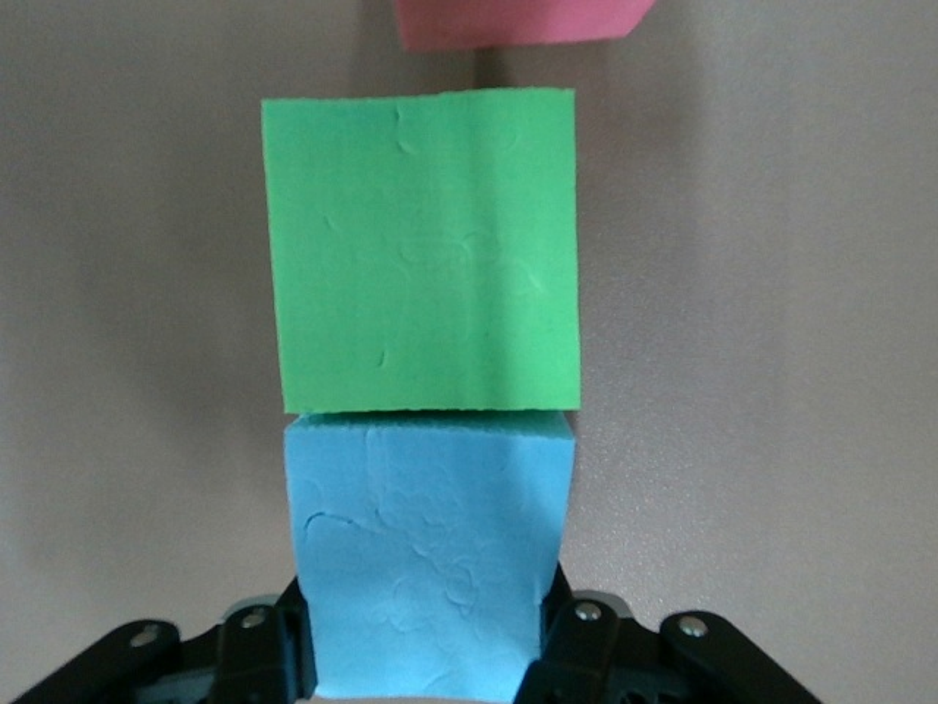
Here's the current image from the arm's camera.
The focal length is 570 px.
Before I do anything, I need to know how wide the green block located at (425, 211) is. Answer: 5.6 centimeters
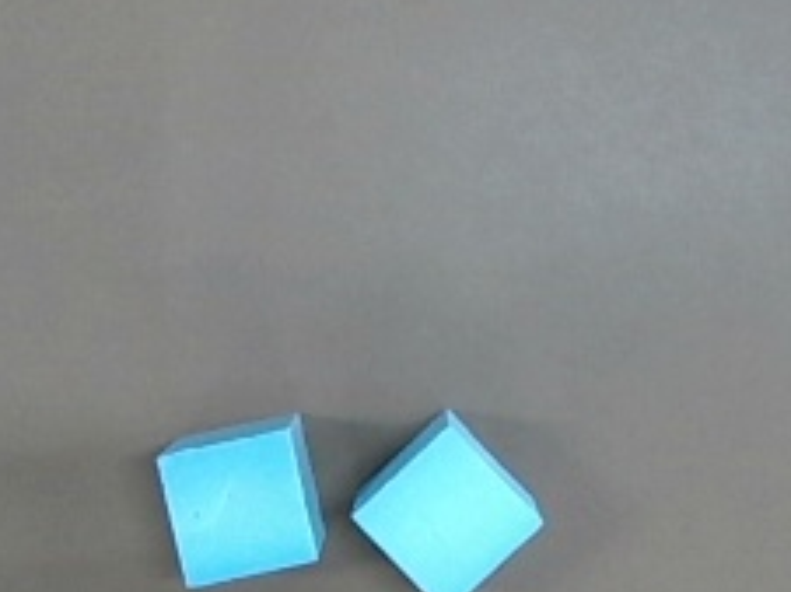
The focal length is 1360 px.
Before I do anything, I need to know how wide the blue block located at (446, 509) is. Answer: 6.5 centimeters
